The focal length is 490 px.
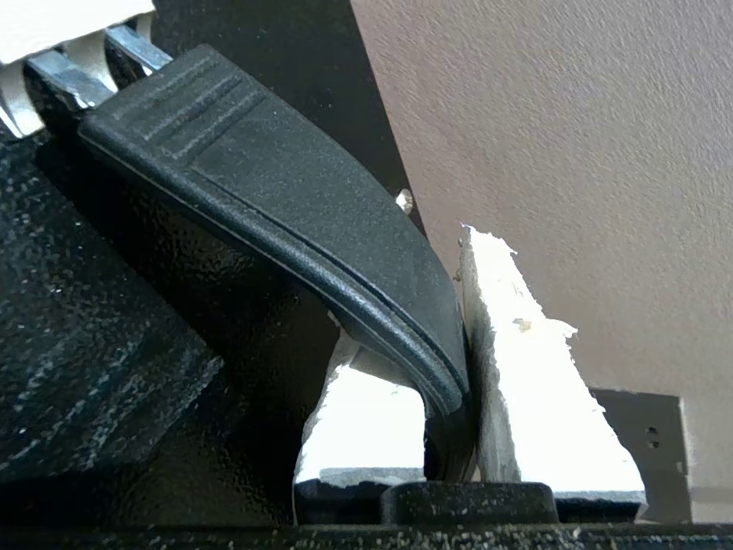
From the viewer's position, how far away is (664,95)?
0.256 meters

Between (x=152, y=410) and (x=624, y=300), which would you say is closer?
(x=152, y=410)

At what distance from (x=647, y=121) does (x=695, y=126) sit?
0.081 feet

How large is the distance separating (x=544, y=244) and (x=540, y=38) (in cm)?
13.7

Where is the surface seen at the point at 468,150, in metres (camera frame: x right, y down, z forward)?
(0.069, -0.084, 0.329)

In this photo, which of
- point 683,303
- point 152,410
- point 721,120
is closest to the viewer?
point 152,410

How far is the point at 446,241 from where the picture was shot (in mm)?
378

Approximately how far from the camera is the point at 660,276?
0.317 meters

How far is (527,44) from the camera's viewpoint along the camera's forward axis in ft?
0.898

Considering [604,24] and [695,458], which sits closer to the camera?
[604,24]

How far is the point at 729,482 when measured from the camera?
397mm

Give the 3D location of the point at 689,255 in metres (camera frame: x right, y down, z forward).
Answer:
(0.207, -0.013, 0.301)

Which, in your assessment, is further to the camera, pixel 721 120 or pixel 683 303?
pixel 683 303

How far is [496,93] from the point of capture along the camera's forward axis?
0.298 metres

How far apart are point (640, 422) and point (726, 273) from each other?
0.522ft

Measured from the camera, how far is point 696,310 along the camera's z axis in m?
0.320

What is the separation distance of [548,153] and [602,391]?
0.215m

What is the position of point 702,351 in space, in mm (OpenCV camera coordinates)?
(242, 55, 336)

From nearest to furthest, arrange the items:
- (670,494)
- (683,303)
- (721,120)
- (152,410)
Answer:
(152,410) < (721,120) < (683,303) < (670,494)

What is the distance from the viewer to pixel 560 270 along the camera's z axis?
350 millimetres

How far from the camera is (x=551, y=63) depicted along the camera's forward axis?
274mm

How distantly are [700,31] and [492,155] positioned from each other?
129 mm
